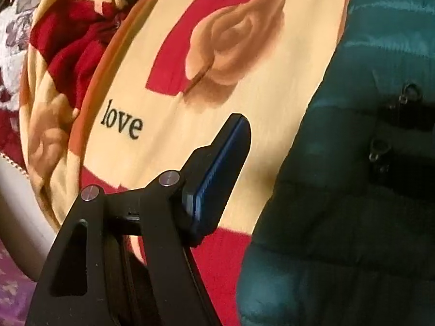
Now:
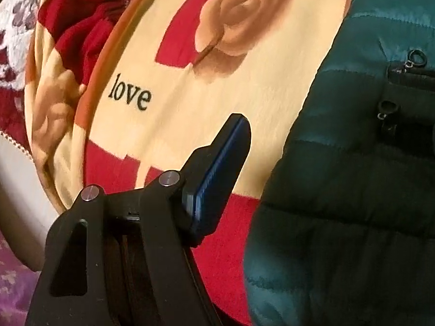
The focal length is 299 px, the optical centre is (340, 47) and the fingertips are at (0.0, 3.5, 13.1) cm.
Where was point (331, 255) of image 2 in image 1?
[322, 294]
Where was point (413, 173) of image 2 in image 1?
[406, 215]
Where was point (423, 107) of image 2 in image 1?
[417, 146]
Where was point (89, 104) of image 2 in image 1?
[82, 130]
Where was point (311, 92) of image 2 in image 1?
[302, 128]
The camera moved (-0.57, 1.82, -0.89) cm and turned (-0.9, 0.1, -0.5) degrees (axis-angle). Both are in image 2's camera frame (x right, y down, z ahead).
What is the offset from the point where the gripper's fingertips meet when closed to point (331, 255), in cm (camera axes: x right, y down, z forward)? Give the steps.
In image 1: (322, 294)
Lens distortion: too large to triangulate
Depth ≈ 12.0 cm
Right of the camera ≈ -0.4 cm
Down from the camera ≈ 10.1 cm
From the fingertips = (right, down, depth) - fingertips = (-0.4, 10.1, 12.0) - (0.0, 3.5, 13.1) = (-0.4, 6.6, -1.1) cm
Between the fingers? no
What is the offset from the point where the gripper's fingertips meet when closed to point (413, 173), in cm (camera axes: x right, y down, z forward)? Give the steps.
In image 1: (406, 215)
Lens distortion: too large to triangulate
Depth ≈ 14.5 cm
Right of the camera ≈ 3.9 cm
Down from the camera ≈ 6.7 cm
From the fingertips = (right, down, depth) - fingertips = (3.9, 6.7, 14.5) - (0.0, 3.5, 13.1) = (3.9, 3.2, 1.4) cm
Between the fingers? no
